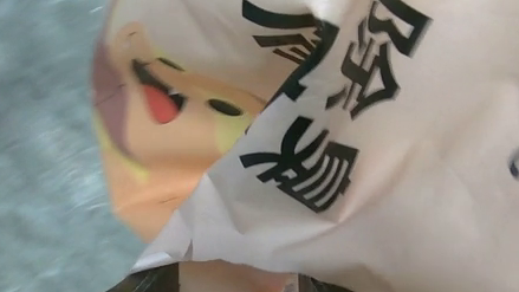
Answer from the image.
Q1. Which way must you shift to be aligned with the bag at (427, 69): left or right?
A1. Right.

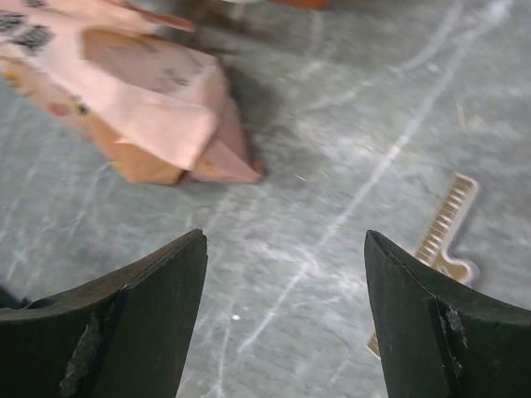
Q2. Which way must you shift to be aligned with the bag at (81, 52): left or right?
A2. Left.

